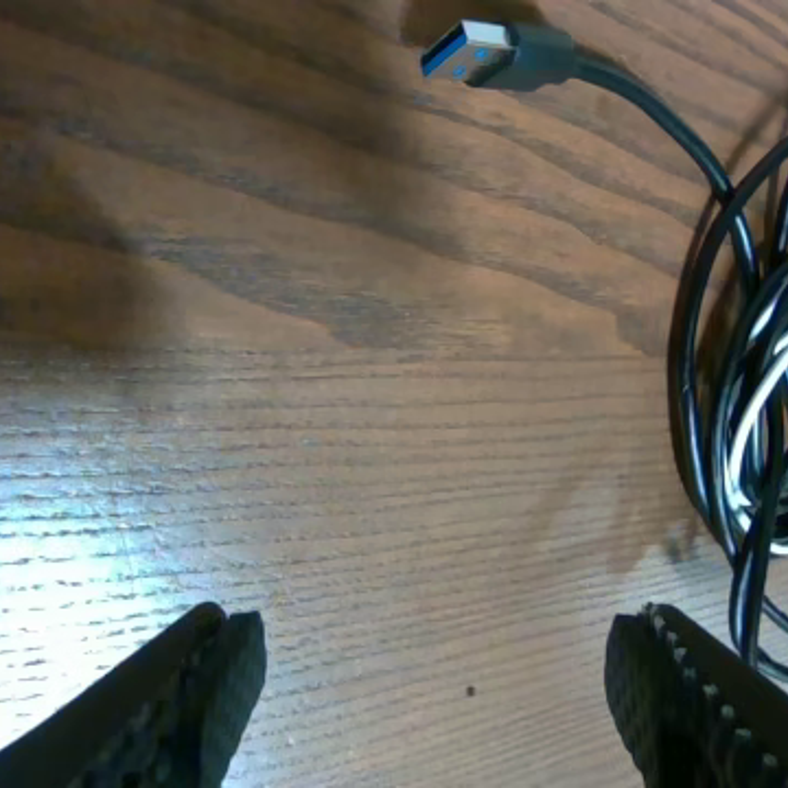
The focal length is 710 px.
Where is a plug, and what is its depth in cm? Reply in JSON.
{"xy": [487, 55], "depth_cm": 12.9}
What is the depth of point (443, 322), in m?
0.155
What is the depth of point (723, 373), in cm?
20.3
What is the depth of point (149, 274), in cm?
11.9
